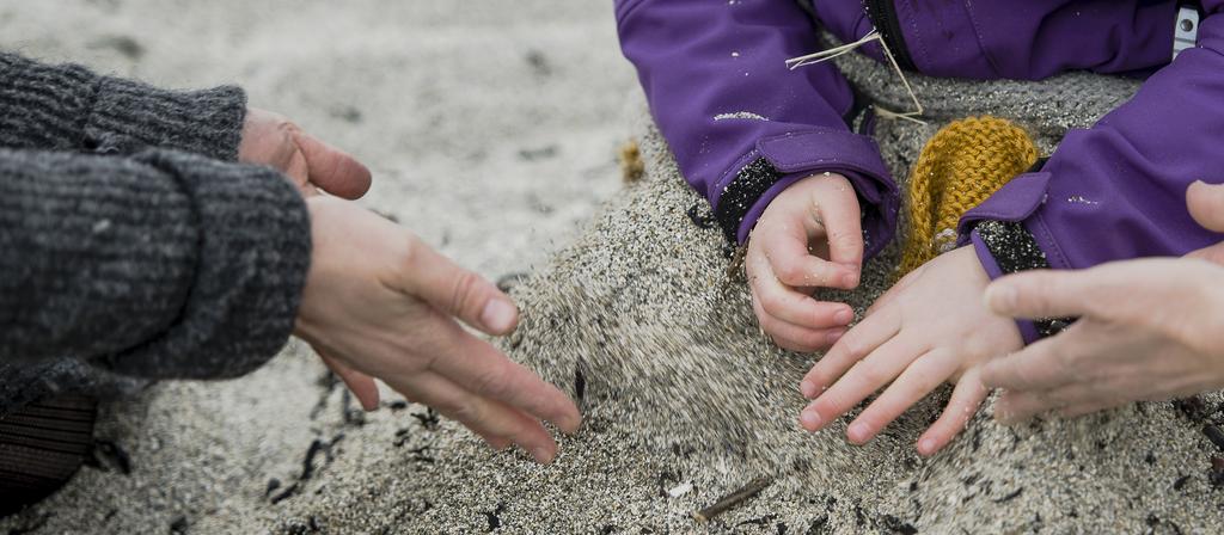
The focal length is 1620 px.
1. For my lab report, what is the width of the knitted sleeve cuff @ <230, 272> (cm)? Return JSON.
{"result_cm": 10.8}
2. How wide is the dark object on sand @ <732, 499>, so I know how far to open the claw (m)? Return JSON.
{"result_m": 0.007}
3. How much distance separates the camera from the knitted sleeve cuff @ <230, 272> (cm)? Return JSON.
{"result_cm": 79.5}
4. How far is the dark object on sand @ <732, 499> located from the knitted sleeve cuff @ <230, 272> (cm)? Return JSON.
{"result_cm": 32.5}
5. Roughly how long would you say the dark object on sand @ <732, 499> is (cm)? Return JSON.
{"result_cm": 4.9}
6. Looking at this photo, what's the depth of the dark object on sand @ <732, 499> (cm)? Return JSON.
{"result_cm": 94.2}
